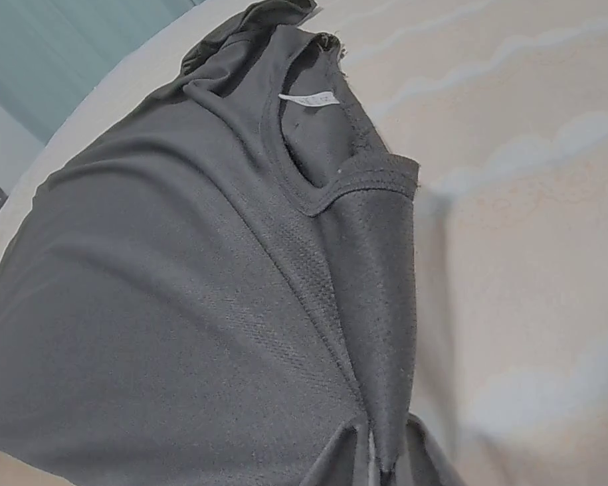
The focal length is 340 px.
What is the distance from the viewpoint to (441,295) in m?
0.100

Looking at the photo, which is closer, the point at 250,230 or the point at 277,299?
the point at 277,299

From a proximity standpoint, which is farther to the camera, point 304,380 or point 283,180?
point 283,180

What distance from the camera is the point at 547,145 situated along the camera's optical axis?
10.3 centimetres

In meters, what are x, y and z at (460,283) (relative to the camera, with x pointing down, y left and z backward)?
(0.013, -0.048, -0.098)

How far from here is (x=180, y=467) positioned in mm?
112

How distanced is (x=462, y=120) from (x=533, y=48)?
0.065m

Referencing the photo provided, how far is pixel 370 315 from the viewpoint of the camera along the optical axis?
0.293ft

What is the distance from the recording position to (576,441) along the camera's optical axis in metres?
0.065

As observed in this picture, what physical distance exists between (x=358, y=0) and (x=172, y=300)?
313 mm

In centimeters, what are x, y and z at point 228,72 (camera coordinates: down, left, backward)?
(-15.1, 7.1, -29.3)

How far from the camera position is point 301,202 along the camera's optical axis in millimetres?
138

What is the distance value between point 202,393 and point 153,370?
1.25 inches

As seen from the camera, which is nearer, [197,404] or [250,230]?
[197,404]

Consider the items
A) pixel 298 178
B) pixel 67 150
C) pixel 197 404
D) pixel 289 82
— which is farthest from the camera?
pixel 67 150

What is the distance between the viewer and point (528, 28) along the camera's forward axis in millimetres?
147

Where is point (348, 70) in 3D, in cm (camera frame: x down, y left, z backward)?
(-11.4, -2.7, -21.4)

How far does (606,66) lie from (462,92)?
70 mm

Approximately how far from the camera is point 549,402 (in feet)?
0.231

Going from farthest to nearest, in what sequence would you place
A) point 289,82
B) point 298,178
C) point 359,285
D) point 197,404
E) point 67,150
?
point 67,150 > point 289,82 > point 298,178 > point 197,404 > point 359,285

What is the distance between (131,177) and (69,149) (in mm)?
584

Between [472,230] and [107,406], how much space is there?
0.170m

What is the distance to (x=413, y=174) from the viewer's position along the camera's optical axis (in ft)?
0.329
